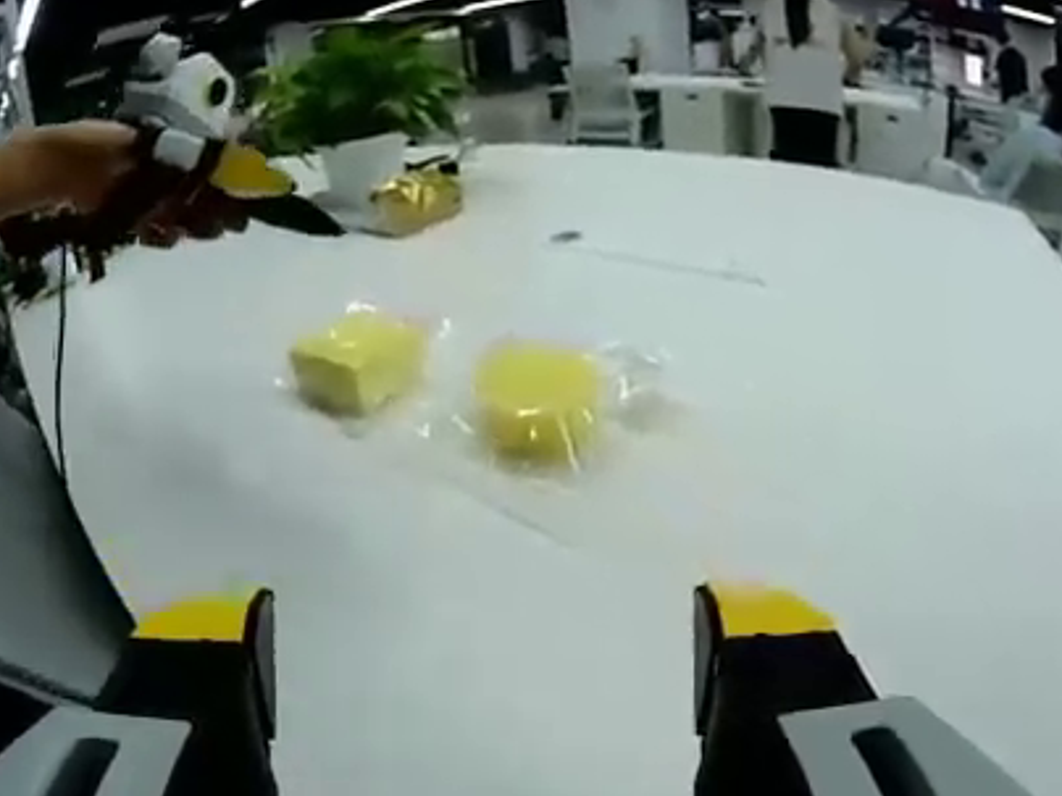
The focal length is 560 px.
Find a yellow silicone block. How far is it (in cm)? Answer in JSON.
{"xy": [350, 366], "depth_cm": 38.6}
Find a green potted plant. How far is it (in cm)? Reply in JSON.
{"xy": [374, 90], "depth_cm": 83.0}
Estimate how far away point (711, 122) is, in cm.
274.1
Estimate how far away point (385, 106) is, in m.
0.833
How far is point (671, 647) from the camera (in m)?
0.208
